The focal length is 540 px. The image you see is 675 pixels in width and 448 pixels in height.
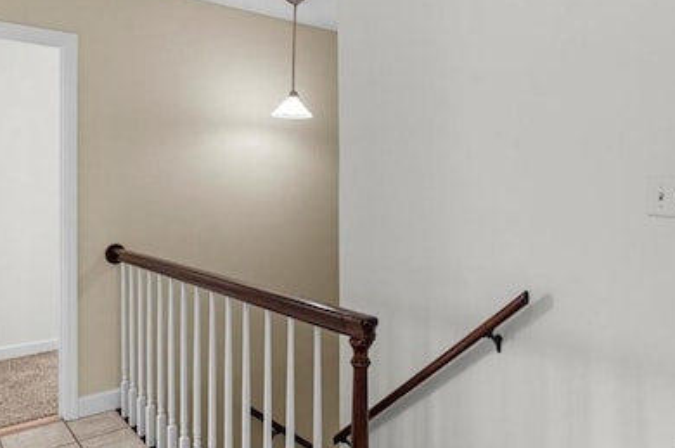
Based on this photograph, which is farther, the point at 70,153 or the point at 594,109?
the point at 70,153

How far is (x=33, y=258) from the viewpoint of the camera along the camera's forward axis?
393cm

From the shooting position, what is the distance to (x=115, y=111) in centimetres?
277

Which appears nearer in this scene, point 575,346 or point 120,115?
point 575,346

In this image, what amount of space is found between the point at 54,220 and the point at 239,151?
1769 millimetres

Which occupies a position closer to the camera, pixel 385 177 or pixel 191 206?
pixel 385 177

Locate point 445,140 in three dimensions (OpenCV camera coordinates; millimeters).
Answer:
(453, -358, 2318)

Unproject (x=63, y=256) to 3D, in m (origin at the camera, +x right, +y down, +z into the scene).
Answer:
(-1.37, 0.16, 2.62)

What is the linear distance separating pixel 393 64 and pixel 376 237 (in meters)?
0.83

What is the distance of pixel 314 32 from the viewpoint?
3805mm

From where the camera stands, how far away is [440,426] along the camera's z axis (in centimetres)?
238

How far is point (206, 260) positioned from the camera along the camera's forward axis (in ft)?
10.5

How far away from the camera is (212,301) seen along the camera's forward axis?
2003mm

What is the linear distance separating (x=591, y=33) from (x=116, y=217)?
2.32 meters

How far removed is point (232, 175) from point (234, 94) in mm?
508

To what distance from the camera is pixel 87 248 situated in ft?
8.87

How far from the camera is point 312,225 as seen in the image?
3.80 meters

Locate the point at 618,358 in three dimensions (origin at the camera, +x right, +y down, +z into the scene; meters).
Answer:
(0.89, 0.42, 1.83)

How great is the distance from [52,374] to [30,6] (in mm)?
2313

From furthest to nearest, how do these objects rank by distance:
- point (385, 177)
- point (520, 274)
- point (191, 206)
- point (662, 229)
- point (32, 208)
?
1. point (32, 208)
2. point (191, 206)
3. point (385, 177)
4. point (520, 274)
5. point (662, 229)

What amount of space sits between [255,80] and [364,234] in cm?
135

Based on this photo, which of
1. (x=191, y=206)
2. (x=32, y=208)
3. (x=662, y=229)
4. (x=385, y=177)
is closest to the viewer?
(x=662, y=229)

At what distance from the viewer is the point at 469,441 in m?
2.27
